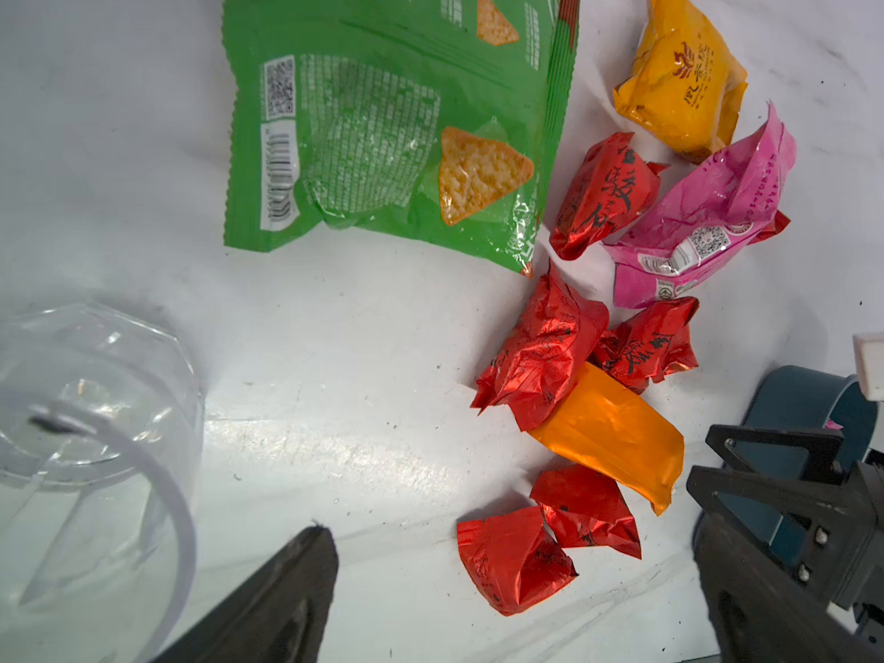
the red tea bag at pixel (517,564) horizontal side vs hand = Right
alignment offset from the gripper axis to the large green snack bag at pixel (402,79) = 3.0 cm to the left and 9.6 cm up
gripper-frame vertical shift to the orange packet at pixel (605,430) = 7.5 cm down
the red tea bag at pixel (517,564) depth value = 22.7 cm
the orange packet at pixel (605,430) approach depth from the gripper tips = 11.9 cm
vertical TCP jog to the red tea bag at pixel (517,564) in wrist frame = 13.6 cm down
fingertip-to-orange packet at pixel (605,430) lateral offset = 6.6 cm to the right
